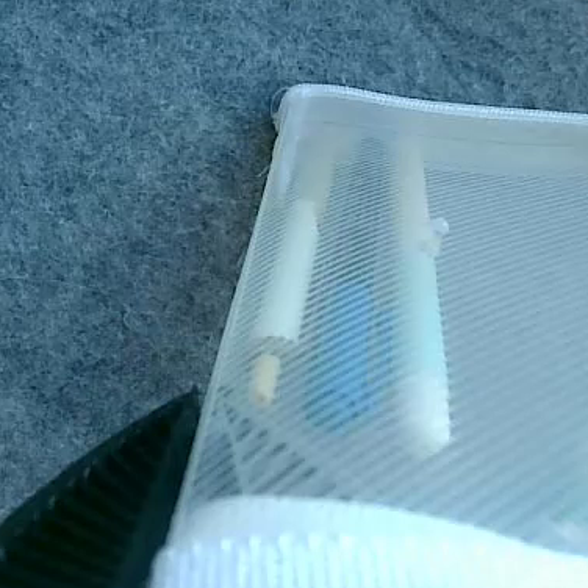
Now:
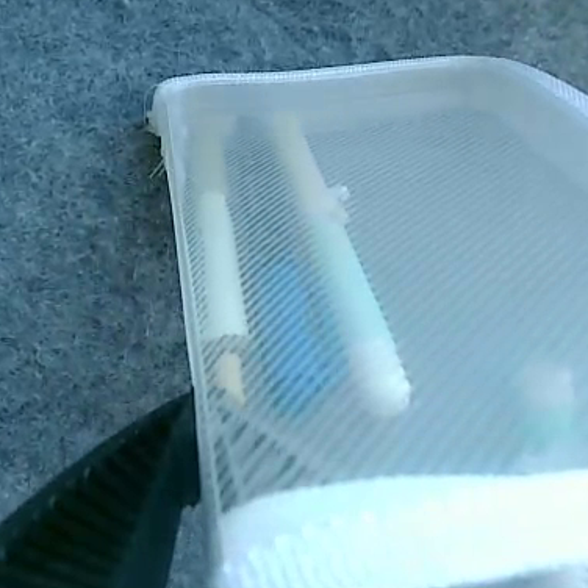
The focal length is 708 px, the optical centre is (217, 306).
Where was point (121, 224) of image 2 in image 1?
[237, 208]
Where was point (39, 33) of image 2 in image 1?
[203, 0]
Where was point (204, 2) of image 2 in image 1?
[371, 10]
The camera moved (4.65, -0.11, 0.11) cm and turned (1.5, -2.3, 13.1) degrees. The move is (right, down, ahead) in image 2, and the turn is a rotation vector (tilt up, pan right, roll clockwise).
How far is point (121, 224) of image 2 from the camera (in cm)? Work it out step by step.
Same point in image 1: (237, 208)
Lens distortion: small
Without the rotation = (237, 208) rotated by (-1.5, 2.3, -13.1) degrees = (245, 221)
Parallax in x = 245 - 121 = 124 px
Pixels from centre = 245 - 217 = 28 px
Depth = (focal length * move right - pixels from centre * move ahead) / parallax = (708 * 4.65 - 28 * 0.11) / 124 = (3292.2 - 3.08) / 124 = 3289.12 / 124 = 26.5 cm
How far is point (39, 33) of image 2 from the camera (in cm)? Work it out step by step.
Same point in image 1: (203, 0)
Lens distortion: small
Without the rotation = (203, 0) rotated by (-1.5, 2.3, -13.1) degrees = (165, 30)
Parallax in x = 165 - 39 = 126 px
Pixels from centre = 165 - 217 = -52 px
Depth = (focal length * move right - pixels from centre * move ahead) / parallax = (708 * 4.65 - (-52) * 0.11) / 126 = (3292.2 - (-5.72)) / 126 = 3297.92 / 126 = 26.2 cm
